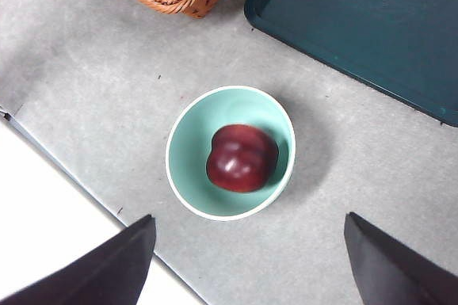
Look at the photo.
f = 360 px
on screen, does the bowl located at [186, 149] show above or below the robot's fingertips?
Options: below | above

above

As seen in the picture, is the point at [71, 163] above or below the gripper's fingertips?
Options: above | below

above

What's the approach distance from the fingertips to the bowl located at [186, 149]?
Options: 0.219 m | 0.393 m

0.219 m

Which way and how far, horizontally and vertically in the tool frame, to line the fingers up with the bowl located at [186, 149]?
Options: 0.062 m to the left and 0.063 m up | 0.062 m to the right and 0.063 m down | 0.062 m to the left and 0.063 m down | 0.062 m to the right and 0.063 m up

0.062 m to the left and 0.063 m down

